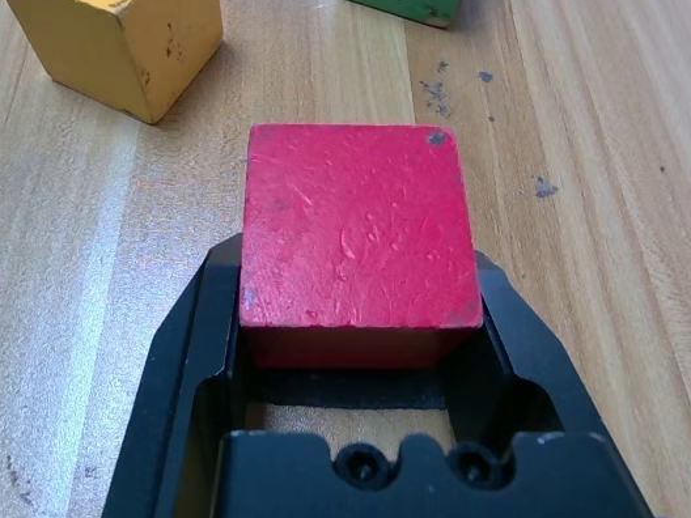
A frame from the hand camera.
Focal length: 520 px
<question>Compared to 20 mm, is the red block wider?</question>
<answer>yep</answer>
